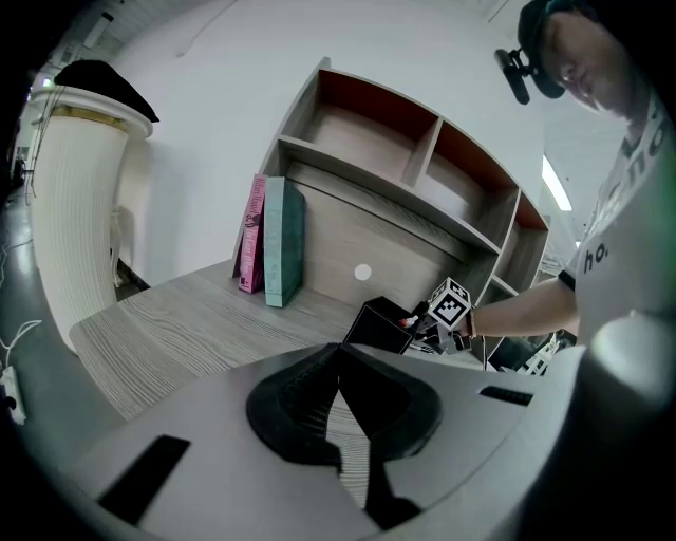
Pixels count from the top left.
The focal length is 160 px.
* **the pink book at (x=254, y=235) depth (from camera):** 28 cm
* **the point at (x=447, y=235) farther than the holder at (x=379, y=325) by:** 20 cm
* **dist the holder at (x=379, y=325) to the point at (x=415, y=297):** 33 cm
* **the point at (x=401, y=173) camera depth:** 40 cm
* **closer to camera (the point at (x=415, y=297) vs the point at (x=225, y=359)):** The point at (x=225, y=359)
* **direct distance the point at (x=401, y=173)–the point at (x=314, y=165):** 24 cm
